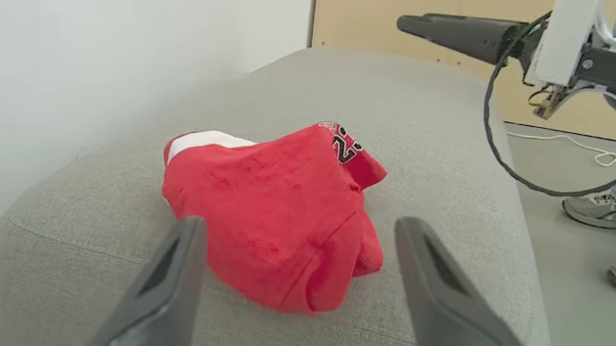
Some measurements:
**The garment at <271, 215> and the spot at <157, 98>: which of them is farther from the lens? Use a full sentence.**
Comparing the garment at <271, 215> with the spot at <157, 98>, the object at greater depth is the spot at <157, 98>.

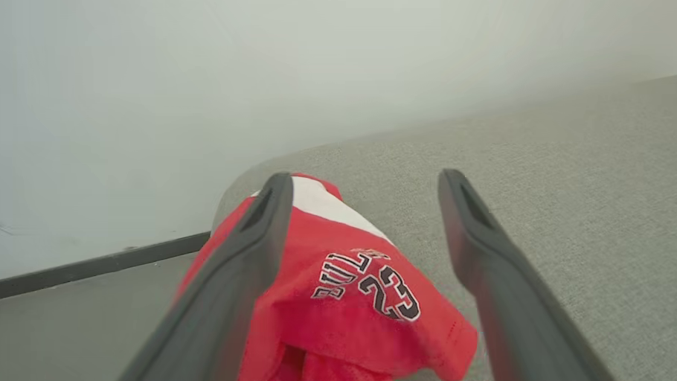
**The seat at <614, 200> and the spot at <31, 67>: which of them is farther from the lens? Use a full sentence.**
Comparing the seat at <614, 200> with the spot at <31, 67>, the object at greater depth is the spot at <31, 67>.

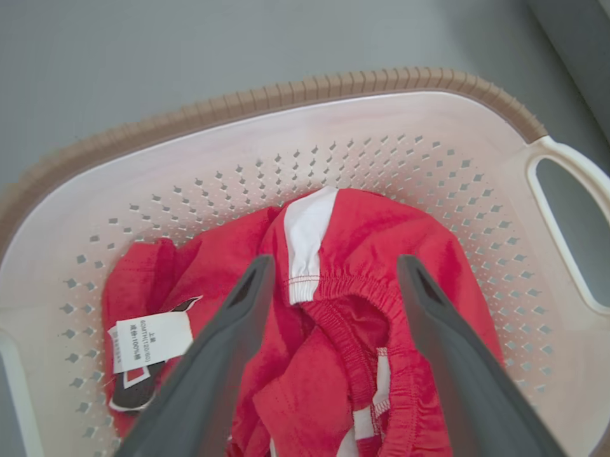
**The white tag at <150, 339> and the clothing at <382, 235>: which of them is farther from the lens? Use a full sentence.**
Comparing the white tag at <150, 339> with the clothing at <382, 235>, the object at greater depth is the clothing.

